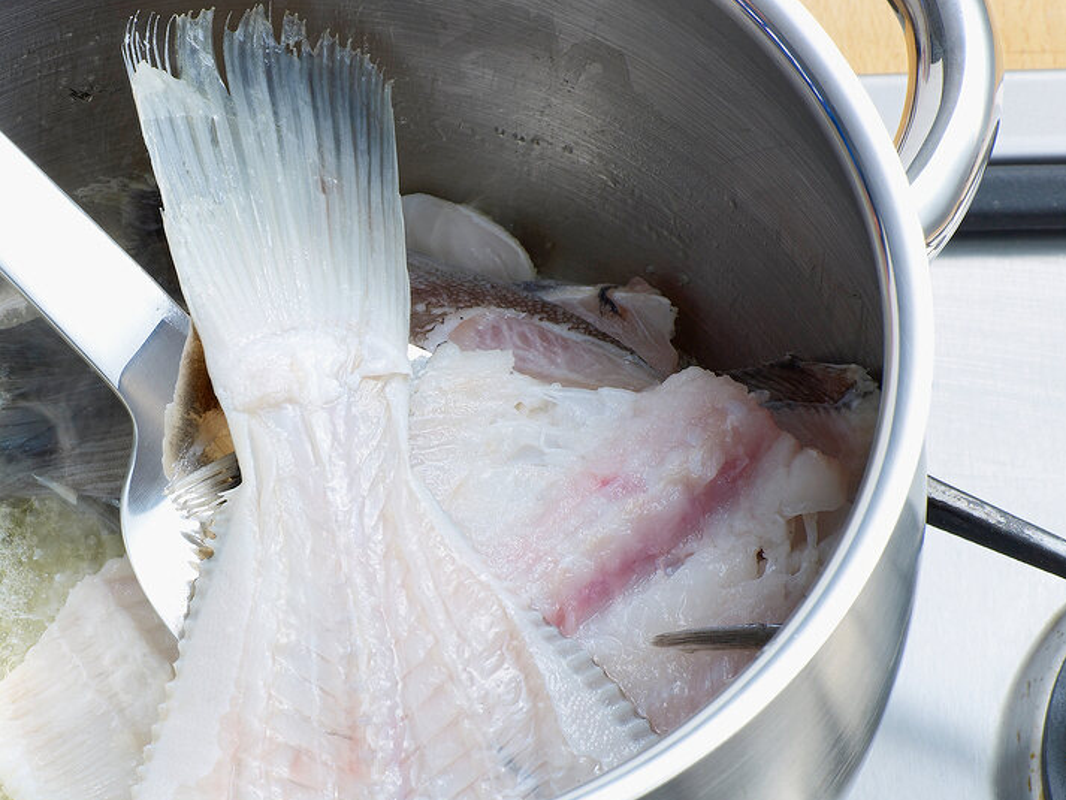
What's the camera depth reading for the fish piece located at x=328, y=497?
About 46.1 cm.

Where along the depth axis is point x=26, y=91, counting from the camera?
52.1 cm.

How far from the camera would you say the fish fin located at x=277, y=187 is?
Somewhere near 50.1 cm.

